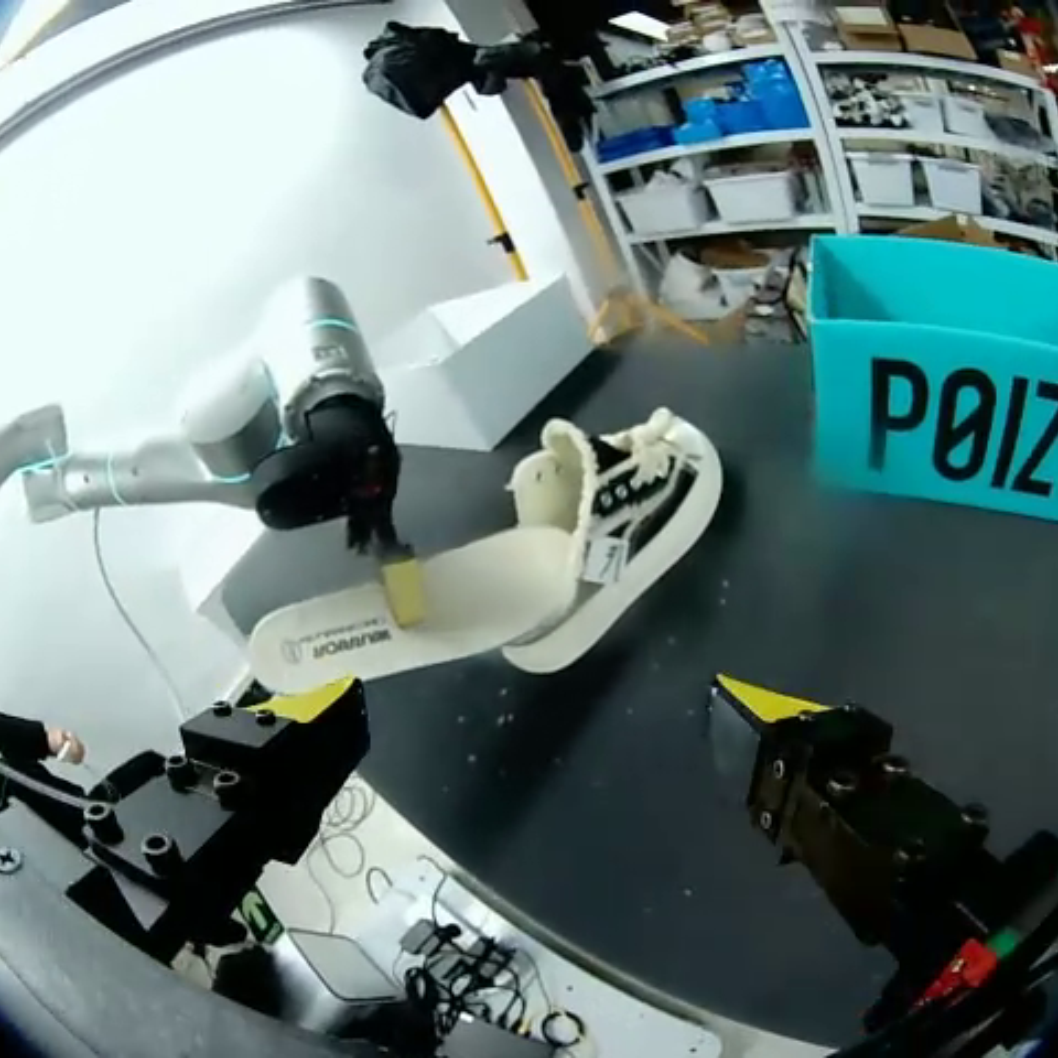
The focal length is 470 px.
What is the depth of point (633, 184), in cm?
215.4
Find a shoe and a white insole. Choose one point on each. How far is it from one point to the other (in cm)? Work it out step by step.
Shoe: pixel (633, 494), depth: about 33.4 cm
White insole: pixel (501, 585), depth: about 31.0 cm
Offset across the image: about 11.3 cm
Depth offset = 33.4 - 31.0 = 2.4 cm
Distance = sqrt(offset across the image^2 + depth offset^2) = sqrt(11.3^2 + 2.4^2) = 11.6 cm
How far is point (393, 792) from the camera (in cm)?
30.2
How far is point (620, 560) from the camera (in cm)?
32.5
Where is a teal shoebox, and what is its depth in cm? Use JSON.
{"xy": [926, 406], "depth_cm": 24.4}
